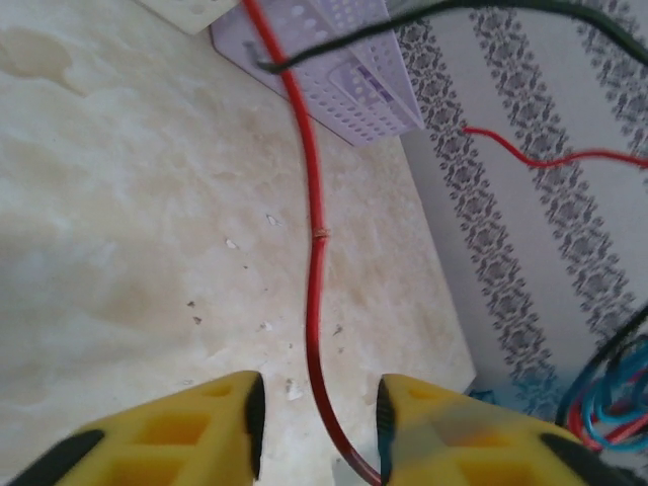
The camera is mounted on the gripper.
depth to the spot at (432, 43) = 30 in
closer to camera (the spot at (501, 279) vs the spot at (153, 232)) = The spot at (153, 232)
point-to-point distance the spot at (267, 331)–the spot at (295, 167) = 6 in
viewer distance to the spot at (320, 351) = 11 in
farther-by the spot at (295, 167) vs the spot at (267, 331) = 4 in
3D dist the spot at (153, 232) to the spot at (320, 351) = 6 in
